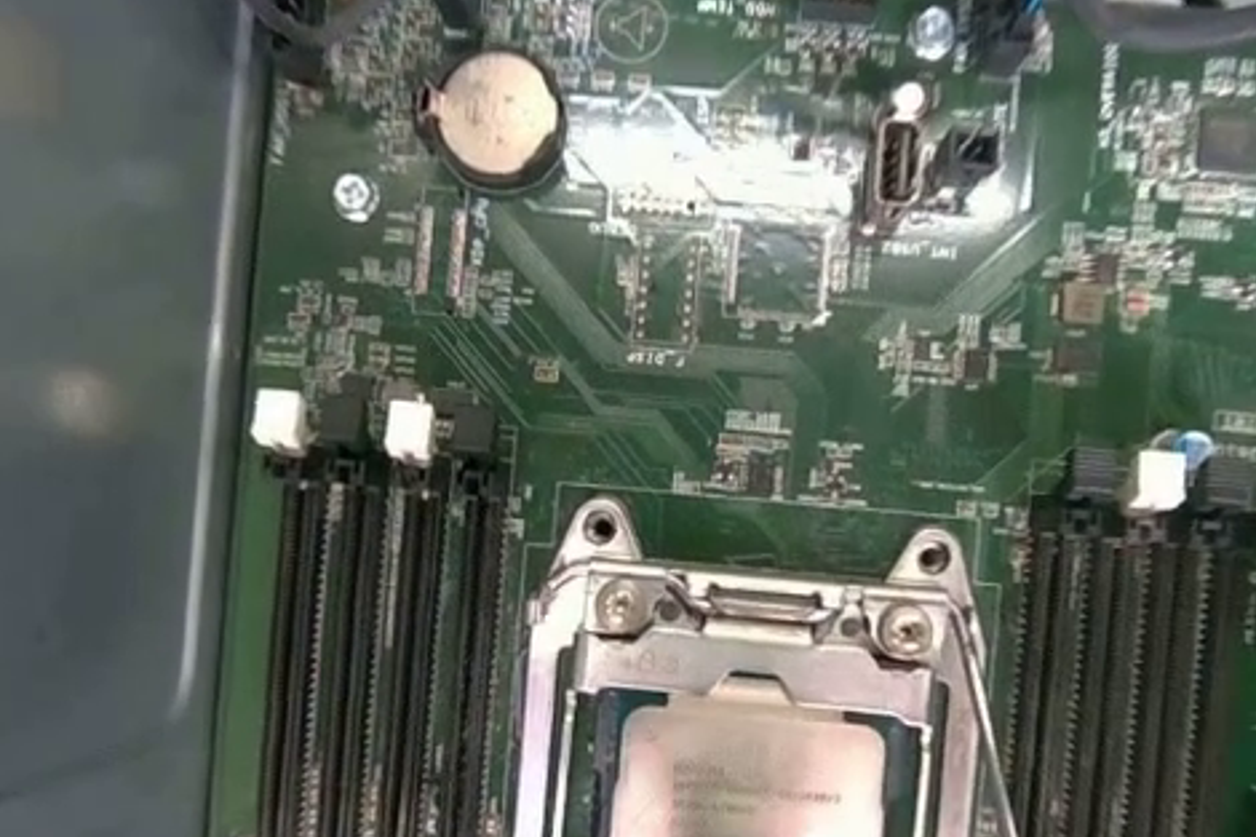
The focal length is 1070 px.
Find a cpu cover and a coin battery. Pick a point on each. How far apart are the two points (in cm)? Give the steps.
Cpu cover: at (725, 677), depth: about 17.1 cm
Coin battery: at (493, 116), depth: about 17.2 cm
Offset across the image: about 9.9 cm
Depth offset = 17.2 - 17.1 = 0.1 cm
Total distance = sqrt(offset across the image^2 + depth offset^2) = sqrt(9.9^2 + 0.1^2) = 9.9 cm
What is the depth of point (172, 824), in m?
0.170
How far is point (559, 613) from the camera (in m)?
0.175
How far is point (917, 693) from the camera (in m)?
0.171
